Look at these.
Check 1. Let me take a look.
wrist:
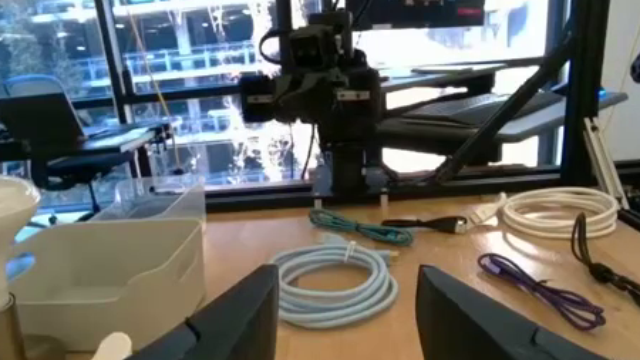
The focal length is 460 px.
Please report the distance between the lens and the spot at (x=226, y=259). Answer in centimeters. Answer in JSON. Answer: {"estimate_cm": 59.4}
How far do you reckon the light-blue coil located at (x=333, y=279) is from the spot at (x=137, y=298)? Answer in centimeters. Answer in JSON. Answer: {"estimate_cm": 21.8}
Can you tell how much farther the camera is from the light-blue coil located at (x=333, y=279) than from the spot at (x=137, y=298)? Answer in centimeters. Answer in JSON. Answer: {"estimate_cm": 13.2}
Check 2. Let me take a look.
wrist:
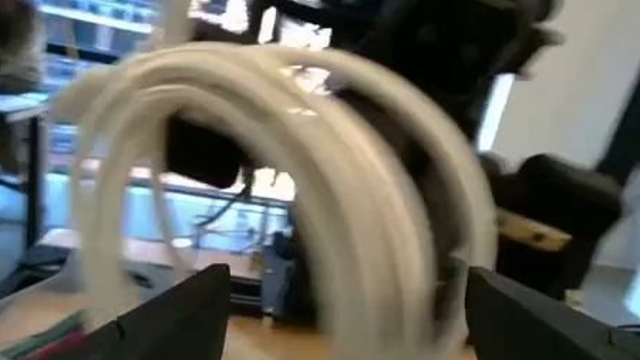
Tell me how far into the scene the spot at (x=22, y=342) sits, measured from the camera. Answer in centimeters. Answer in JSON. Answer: {"estimate_cm": 43.9}
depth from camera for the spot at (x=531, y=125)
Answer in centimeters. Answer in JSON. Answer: {"estimate_cm": 332.6}
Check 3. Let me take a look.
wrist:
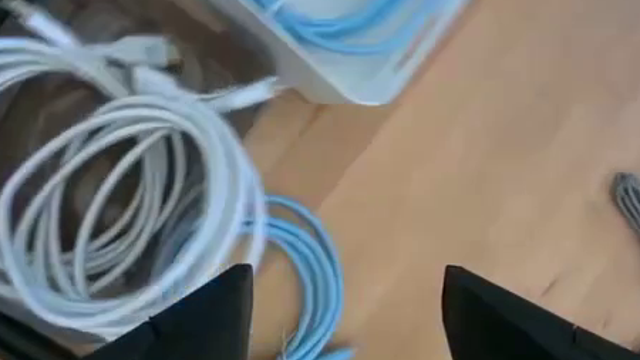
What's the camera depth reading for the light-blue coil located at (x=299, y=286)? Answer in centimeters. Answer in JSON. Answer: {"estimate_cm": 36.4}
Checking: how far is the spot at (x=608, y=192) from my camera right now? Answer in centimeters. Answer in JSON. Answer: {"estimate_cm": 47.1}
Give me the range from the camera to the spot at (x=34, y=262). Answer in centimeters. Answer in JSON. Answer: {"estimate_cm": 25.3}
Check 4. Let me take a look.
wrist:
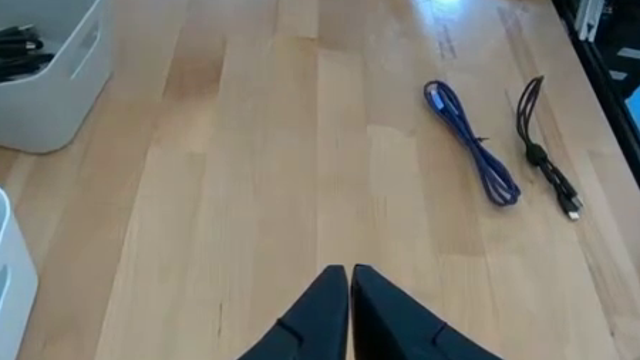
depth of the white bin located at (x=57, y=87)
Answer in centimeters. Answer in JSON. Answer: {"estimate_cm": 32.0}
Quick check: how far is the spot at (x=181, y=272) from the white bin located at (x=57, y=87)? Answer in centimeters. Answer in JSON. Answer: {"estimate_cm": 15.7}
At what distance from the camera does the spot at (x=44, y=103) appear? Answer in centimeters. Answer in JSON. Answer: {"estimate_cm": 31.6}
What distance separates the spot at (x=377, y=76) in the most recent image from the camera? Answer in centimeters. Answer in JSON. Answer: {"estimate_cm": 48.7}
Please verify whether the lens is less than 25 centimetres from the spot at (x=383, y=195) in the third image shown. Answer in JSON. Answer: {"estimate": false}
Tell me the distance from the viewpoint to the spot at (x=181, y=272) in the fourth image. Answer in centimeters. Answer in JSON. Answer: {"estimate_cm": 31.9}
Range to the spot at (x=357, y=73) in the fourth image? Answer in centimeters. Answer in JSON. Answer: {"estimate_cm": 48.2}
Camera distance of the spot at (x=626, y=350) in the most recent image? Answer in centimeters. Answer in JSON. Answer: {"estimate_cm": 35.6}
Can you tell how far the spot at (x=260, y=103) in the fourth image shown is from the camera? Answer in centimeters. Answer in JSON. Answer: {"estimate_cm": 43.0}
